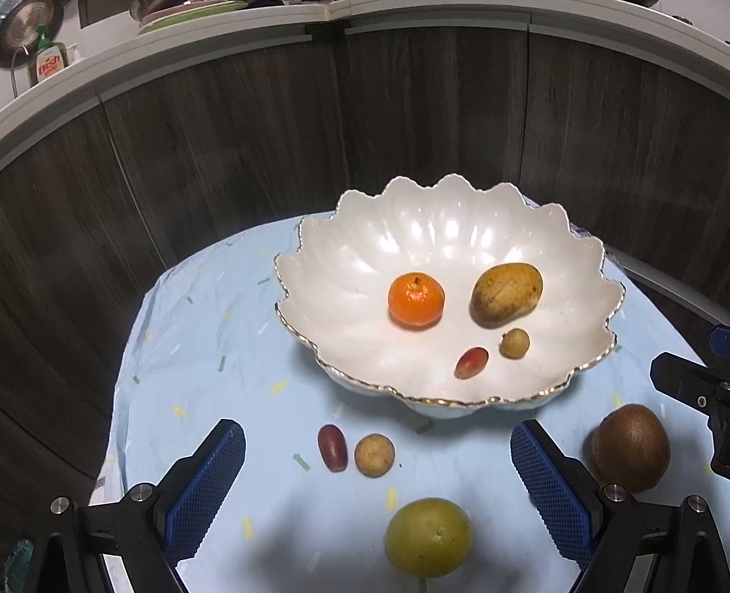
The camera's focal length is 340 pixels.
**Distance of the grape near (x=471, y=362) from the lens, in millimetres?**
231 mm

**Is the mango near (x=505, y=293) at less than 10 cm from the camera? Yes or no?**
no

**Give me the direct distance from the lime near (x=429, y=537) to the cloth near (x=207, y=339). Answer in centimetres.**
26.0 cm

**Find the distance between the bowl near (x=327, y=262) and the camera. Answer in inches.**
12.3 in

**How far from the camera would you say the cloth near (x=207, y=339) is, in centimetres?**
29.9 cm

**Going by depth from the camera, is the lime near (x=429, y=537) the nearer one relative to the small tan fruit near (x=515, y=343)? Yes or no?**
yes

